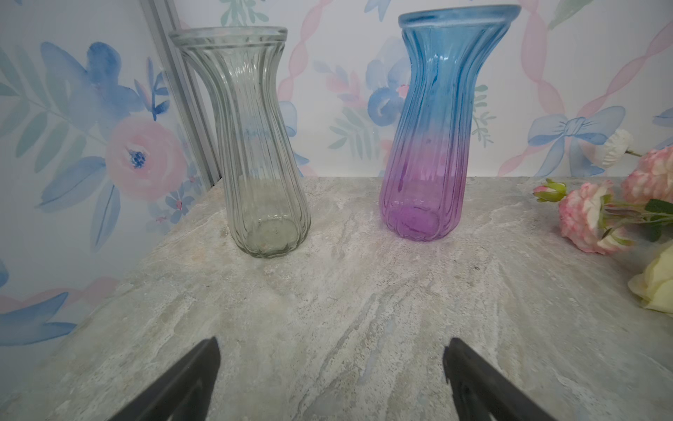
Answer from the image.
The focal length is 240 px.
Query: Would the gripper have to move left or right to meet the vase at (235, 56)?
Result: left
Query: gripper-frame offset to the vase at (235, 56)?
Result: left: 2.9 in, up: 4.3 in, forward: 6.4 in
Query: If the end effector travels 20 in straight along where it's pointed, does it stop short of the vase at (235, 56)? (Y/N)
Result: N
